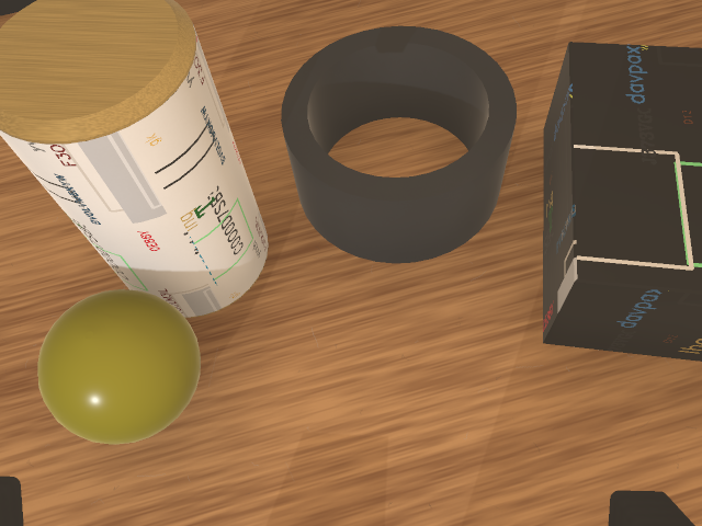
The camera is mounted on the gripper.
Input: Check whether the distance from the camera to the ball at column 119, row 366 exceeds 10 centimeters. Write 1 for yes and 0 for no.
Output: 1
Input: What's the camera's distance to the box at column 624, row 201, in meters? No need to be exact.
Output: 0.22 meters
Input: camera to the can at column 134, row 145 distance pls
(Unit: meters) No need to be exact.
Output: 0.17 meters
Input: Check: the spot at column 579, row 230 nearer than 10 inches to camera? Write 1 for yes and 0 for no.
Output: 1
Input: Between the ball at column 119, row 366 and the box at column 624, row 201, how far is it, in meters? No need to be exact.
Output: 0.18 meters
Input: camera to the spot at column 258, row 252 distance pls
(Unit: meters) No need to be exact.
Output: 0.26 meters
